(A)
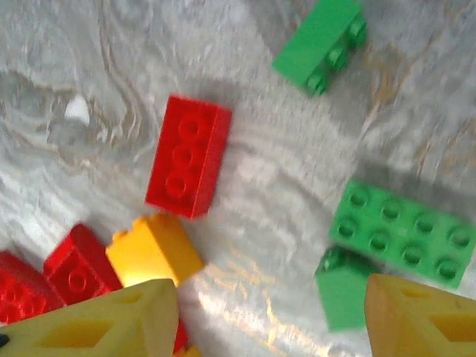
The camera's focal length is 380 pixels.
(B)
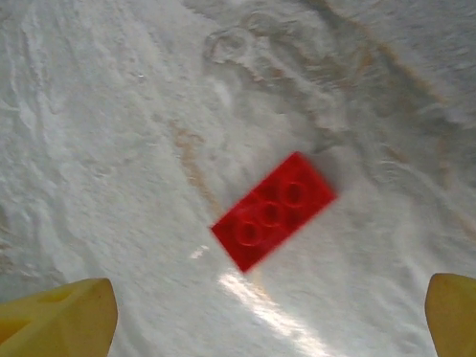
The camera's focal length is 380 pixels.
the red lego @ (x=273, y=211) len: 6 cm
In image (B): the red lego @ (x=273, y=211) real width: 3 cm
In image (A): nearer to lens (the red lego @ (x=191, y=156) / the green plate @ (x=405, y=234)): the green plate
